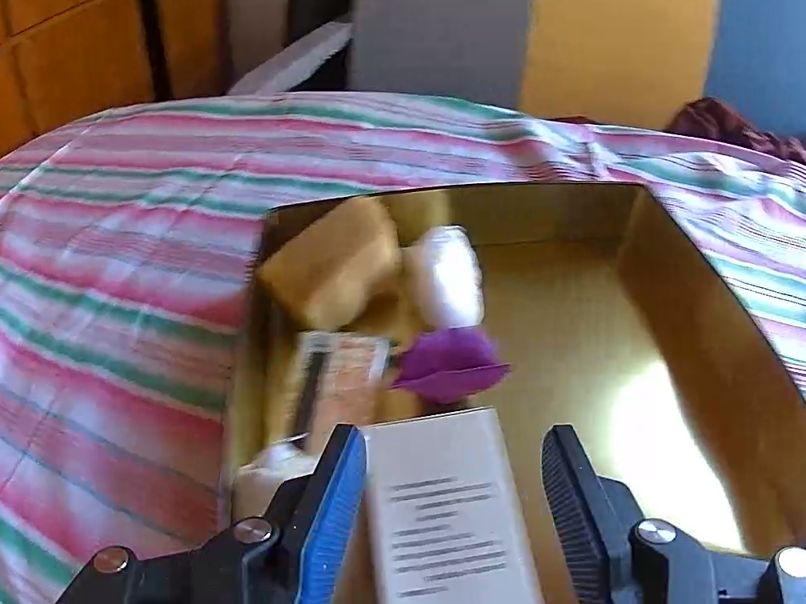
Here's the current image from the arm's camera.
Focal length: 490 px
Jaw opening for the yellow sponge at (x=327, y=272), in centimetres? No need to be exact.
Best guess: 6 centimetres.
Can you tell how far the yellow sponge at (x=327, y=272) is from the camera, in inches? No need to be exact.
11 inches or so.
